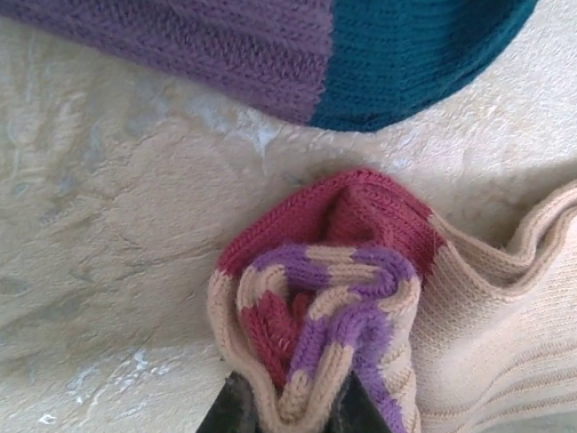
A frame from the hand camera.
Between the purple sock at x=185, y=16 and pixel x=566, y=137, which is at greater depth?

pixel x=566, y=137

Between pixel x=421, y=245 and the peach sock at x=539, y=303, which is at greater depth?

peach sock at x=539, y=303

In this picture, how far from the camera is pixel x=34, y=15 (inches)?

3

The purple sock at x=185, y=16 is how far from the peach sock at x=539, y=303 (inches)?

5

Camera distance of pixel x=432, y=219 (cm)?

11

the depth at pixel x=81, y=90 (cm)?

8

